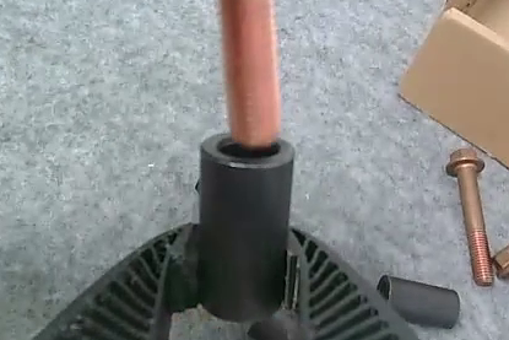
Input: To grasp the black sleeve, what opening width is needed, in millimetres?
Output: 20 millimetres
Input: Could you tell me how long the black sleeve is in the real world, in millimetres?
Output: 39 millimetres
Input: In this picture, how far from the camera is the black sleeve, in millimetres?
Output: 115 millimetres
